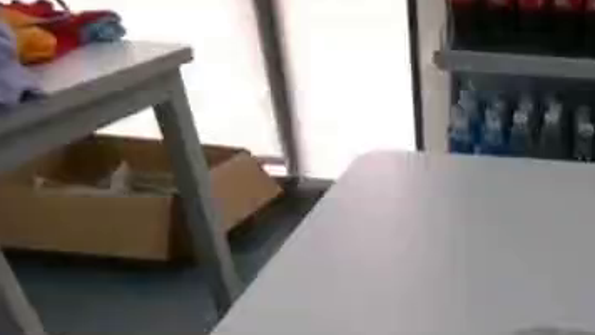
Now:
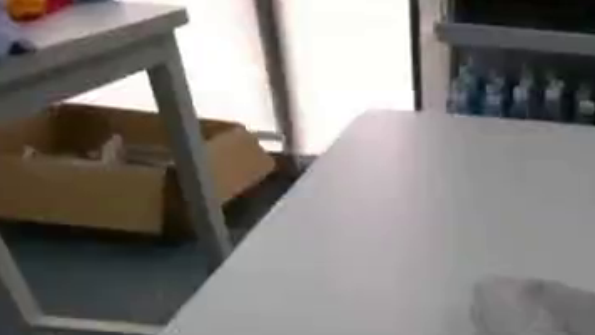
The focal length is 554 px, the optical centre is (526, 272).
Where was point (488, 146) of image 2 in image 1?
[485, 186]
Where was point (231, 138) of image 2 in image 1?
[236, 164]
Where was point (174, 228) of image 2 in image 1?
[180, 254]
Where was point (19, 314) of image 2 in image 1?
out of view
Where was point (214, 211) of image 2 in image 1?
[220, 242]
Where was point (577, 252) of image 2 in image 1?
[571, 297]
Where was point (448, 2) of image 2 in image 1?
[447, 30]
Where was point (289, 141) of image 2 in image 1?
[294, 165]
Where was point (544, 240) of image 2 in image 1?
[539, 285]
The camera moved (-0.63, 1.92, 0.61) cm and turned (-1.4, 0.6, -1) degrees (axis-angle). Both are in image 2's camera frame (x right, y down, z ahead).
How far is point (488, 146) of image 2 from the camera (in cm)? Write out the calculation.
In image 1: (485, 186)
Lens distortion: small
Corrected for the turn = (485, 186) rotated by (1.4, -0.6, 1) degrees = (481, 171)
Parallax in y = 171 - 146 = 25 px
Pixels from centre = 171 - 272 = -101 px
Depth = (focal length · move down - pixels from centre · move ahead) / parallax = (554 · 1.92 - (-101) · 0.61) / 25 = (1063.68 - (-61.61)) / 25 = 1125.29 / 25 = 45.0 cm
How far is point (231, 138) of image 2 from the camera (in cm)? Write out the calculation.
In image 1: (236, 164)
Lens distortion: small
Corrected for the turn = (236, 164) rotated by (1.4, -0.6, 1) degrees = (229, 144)
Parallax in y = 144 - 138 = 6 px, too small to triangulate
Depth ≈ 180.3 cm
